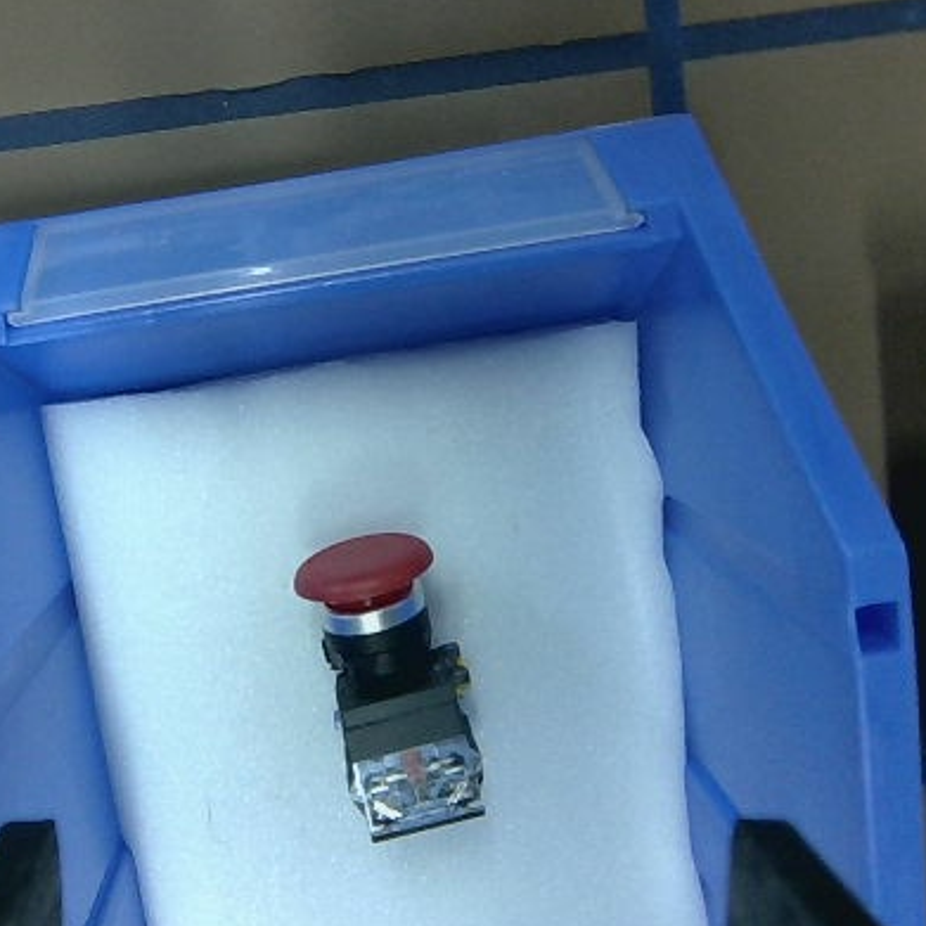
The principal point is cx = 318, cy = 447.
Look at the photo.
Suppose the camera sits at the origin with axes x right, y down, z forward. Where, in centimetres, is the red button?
(1.2, 3.3, 28.4)
